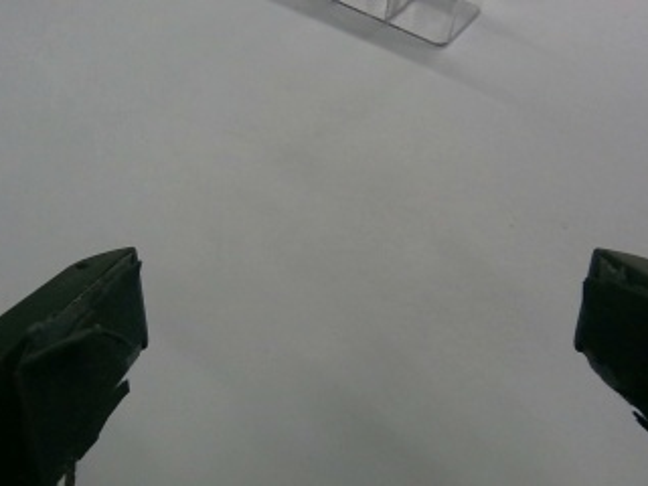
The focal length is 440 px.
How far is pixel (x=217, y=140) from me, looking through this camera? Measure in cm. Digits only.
23.3
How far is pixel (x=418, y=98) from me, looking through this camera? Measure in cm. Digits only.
25.3
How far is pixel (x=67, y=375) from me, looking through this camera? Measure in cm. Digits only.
6.4
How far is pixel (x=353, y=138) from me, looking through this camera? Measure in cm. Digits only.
23.6
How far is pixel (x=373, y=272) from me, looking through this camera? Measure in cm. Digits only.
19.5
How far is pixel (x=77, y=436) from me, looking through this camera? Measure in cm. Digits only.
6.6
